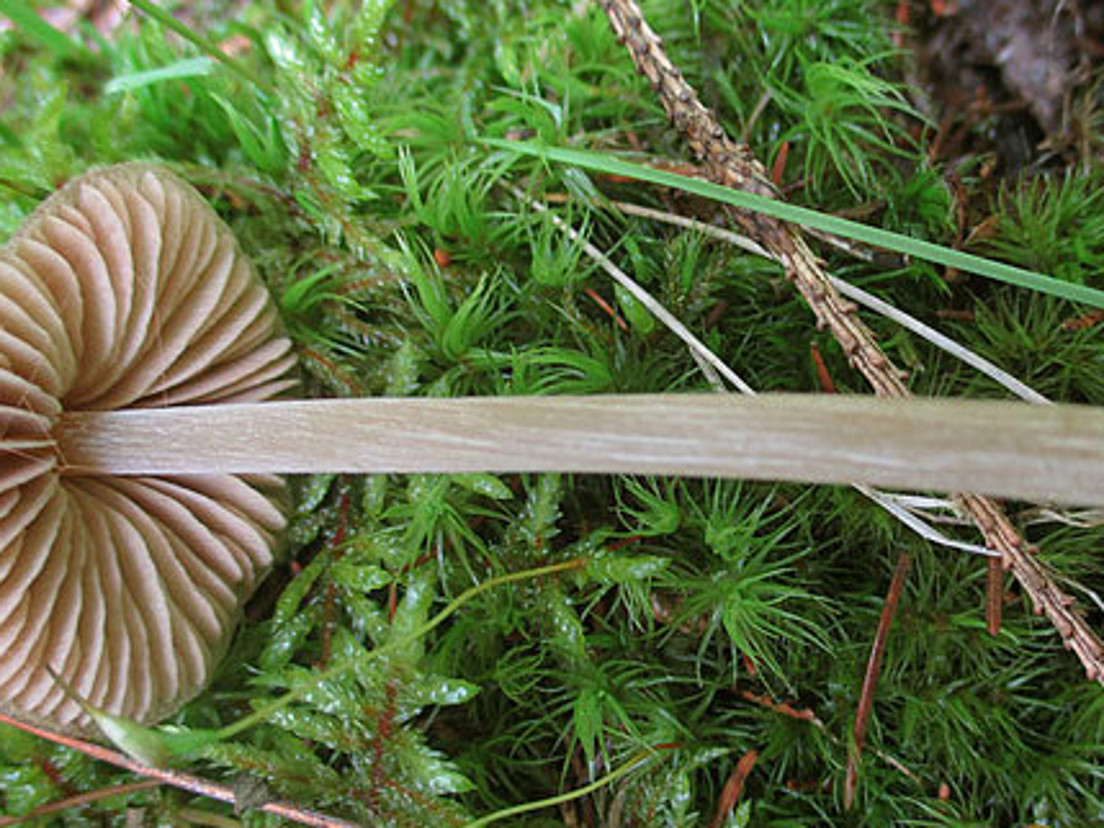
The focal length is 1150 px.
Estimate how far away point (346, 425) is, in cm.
6.6
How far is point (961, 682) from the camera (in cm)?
6.9
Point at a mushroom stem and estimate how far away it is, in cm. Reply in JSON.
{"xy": [850, 456], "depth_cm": 5.7}
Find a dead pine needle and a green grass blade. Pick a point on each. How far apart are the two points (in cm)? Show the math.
Dead pine needle: at (873, 675), depth ~ 7.0 cm
Green grass blade: at (976, 263), depth ~ 6.2 cm
Offset in the image plane ~ 2.4 cm
Depth offset = 7.0 - 6.2 = 0.8 cm
Total distance = sqrt(offset in the image plane**2 + depth offset**2) = sqrt(2.4**2 + 0.8**2) = 2.5 cm
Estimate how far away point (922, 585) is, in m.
0.070
